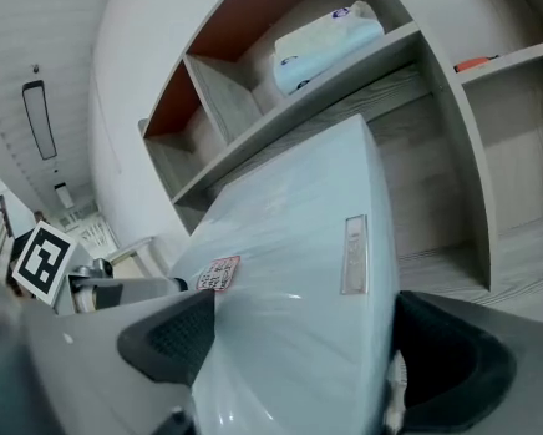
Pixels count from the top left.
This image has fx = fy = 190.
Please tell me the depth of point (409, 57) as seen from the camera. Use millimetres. Approximately 155 millimetres.
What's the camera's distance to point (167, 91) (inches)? That's 13.9 inches.
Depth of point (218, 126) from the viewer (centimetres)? It's about 29.2 centimetres away.
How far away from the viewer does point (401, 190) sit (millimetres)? It's 281 millimetres away.
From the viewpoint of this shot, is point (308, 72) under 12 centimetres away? no
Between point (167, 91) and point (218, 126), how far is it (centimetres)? Around 20.1 centimetres.
